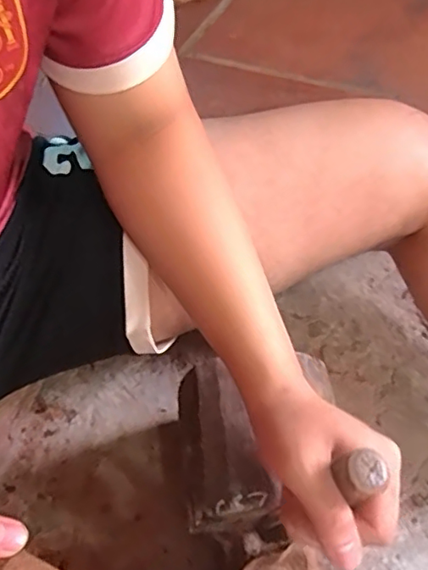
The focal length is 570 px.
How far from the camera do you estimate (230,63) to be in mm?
895

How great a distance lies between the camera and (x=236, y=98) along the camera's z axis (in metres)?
0.837

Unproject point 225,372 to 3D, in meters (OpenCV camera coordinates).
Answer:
(0.009, 0.069, 0.454)

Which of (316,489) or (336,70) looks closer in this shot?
(316,489)

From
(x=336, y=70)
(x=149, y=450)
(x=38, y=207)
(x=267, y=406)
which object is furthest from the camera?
(x=336, y=70)

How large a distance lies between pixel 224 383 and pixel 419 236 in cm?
22.1

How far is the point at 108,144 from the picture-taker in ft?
1.329

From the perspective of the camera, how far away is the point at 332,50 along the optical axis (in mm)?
925

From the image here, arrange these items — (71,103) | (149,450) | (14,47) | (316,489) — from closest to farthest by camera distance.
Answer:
(14,47)
(316,489)
(71,103)
(149,450)

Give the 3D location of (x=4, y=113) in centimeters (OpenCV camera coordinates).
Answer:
(-11.3, -9.3, 30.3)

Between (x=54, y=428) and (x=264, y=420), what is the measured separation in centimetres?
29.7

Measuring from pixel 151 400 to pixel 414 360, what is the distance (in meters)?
0.271

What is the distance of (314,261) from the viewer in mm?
507

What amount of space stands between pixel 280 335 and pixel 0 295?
0.211 metres

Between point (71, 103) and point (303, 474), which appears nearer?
point (303, 474)

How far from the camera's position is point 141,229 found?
1.362 ft

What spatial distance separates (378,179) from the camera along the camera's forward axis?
0.480m

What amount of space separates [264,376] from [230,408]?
0.284 ft

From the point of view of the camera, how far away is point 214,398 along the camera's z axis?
0.447 metres

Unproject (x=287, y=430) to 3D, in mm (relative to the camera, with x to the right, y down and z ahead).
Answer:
(43, 84, 334)

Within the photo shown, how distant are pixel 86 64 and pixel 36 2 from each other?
5.3cm

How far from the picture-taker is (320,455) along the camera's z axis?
319mm

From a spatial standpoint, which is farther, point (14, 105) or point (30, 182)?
point (30, 182)
